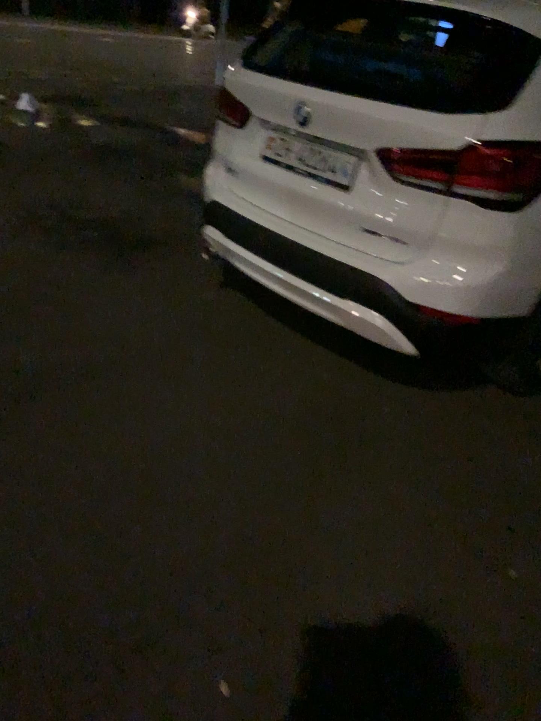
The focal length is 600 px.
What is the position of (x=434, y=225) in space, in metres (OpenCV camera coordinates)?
(0.56, -0.43, 2.06)

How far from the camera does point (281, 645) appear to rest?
146 centimetres

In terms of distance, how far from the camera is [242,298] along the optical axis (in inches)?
126

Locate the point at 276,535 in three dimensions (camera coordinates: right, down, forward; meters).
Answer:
(0.02, 0.53, 1.77)

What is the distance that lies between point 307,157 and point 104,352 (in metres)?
1.15

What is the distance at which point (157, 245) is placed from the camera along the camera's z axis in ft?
12.2

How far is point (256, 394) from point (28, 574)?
1.11 meters

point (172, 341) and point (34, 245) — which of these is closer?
point (172, 341)

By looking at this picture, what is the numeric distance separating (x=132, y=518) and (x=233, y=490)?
1.09ft

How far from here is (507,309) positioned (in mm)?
2064

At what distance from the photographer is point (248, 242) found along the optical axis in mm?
2709

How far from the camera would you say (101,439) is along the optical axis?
2.04m

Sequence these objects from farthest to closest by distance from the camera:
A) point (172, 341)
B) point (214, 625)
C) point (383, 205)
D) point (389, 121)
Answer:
point (172, 341) → point (383, 205) → point (389, 121) → point (214, 625)

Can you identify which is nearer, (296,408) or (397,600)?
(397,600)

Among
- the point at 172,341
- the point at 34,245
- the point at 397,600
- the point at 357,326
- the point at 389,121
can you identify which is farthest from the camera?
the point at 34,245

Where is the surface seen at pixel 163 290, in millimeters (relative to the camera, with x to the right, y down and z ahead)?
(-554, -327, 3154)

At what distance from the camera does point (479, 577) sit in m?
1.72

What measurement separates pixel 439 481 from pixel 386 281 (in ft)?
2.38

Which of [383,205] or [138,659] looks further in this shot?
[383,205]

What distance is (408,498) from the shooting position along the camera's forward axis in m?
1.98

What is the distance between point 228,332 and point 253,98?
103cm

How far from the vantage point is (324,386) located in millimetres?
2535

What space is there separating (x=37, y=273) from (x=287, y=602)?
2258 mm
